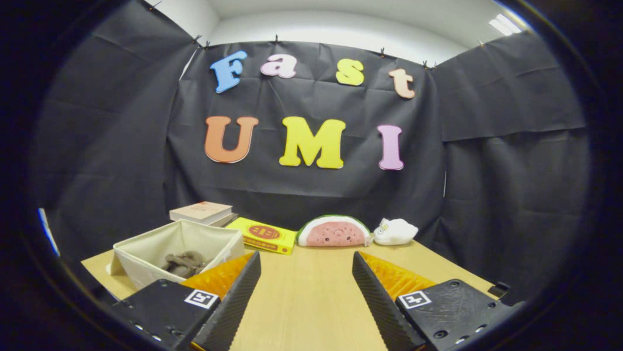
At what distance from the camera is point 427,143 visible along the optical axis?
1047 millimetres

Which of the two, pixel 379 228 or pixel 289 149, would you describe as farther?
pixel 289 149

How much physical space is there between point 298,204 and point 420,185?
77.1 cm

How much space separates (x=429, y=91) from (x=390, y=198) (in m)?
0.96

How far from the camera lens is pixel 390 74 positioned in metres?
1.08

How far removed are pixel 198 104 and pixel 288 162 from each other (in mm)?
788

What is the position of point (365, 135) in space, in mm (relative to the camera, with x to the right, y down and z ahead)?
(323, -272, 1067)

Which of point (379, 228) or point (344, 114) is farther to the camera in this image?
point (344, 114)

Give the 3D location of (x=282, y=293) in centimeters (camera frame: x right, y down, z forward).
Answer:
(-7.0, 33.0, 36.5)

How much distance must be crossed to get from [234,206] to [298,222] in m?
0.38

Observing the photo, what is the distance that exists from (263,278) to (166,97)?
135.8cm

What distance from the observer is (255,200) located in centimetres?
101.8

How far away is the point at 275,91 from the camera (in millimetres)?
1055

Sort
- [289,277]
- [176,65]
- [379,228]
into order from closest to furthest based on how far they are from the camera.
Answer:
[289,277]
[379,228]
[176,65]

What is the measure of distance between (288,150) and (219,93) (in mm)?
675

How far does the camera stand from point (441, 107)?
103.8cm

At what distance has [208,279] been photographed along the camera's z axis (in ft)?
0.28

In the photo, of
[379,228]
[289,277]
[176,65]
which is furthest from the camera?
[176,65]

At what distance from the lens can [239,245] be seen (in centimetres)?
38.7

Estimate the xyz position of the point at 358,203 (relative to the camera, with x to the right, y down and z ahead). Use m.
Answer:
(0.269, 0.185, 1.056)

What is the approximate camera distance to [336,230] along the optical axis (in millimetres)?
711

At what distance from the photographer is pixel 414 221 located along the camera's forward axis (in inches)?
41.27
